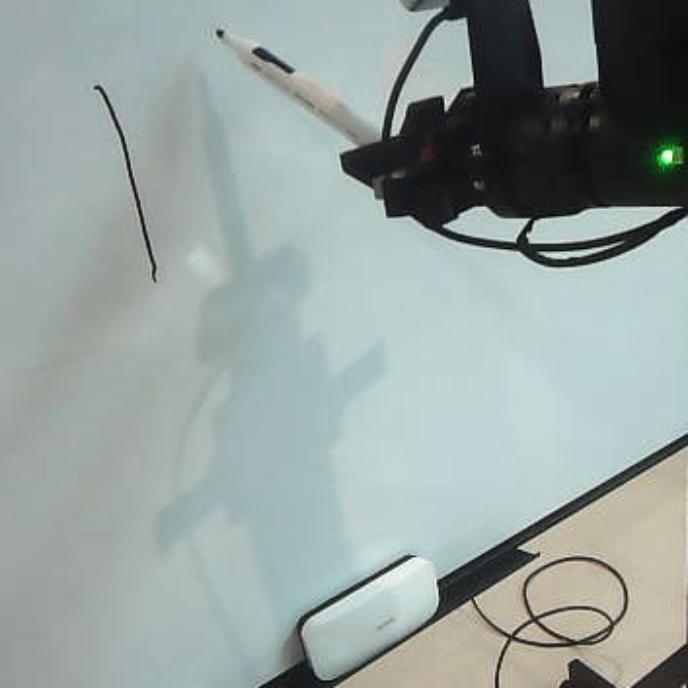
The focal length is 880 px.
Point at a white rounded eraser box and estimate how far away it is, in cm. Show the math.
Position in the image: (367, 616)
Endpoints: (304, 658), (438, 578)
Span in the image = √((438 - 304)² + (658 - 578)²) = 156 px
Physical span ≈ 13.5 cm
Depth = focal length × physical span / span in the image = 880 × 13.5 / 156 = 76.2 cm
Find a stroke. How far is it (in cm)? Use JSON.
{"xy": [131, 180], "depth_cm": 53.8}
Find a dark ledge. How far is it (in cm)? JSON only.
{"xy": [484, 575], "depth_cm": 83.9}
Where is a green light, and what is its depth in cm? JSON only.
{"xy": [665, 156], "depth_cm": 37.6}
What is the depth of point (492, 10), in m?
0.410
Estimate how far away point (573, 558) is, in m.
1.885
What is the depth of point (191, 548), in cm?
65.1
